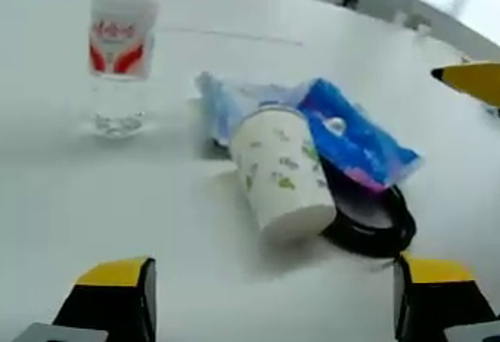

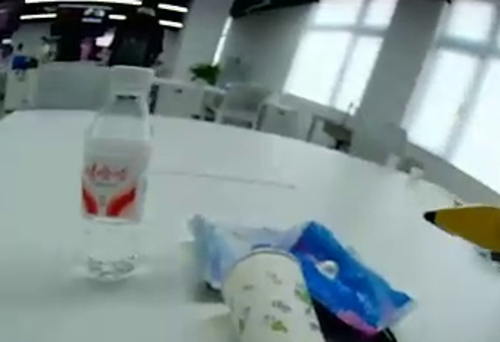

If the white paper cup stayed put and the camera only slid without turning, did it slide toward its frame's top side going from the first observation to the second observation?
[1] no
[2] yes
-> [2] yes
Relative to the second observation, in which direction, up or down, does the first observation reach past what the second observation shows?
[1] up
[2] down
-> [2] down
